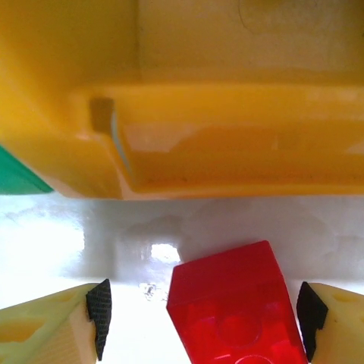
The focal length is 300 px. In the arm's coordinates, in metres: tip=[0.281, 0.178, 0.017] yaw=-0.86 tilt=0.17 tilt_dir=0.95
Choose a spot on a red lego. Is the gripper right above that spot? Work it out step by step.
Red lego: pixel (236, 307)
Spot straight below the gripper: (203, 298)
Error right in the picture ≈ 0.009 m
Error up in the picture ≈ 0.009 m (measured in the arm's xy plane; from this camera angle, the point appears below the landing spot)
Picture right, in the arm's axes = (cos(yaw), sin(yaw)) = (cos(-0.86), sin(-0.86)) = (0.652, -0.758)
Picture up, in the arm's axes = (-sin(yaw), cos(yaw)) = (0.758, 0.652)
Move = error right × picture right + error up × picture up = 0.009 × (0.652, -0.758) + 0.009 × (0.758, 0.652) = (0.013, -0.001) m
Target = tip + move = (0.281, 0.178) + (0.013, -0.001) = (0.294, 0.177) m
Distance to move = √(0.013² + (-0.001)²) = 0.013 m
Lined up (within 0.02 m)? 0.013 < 0.02, so yes
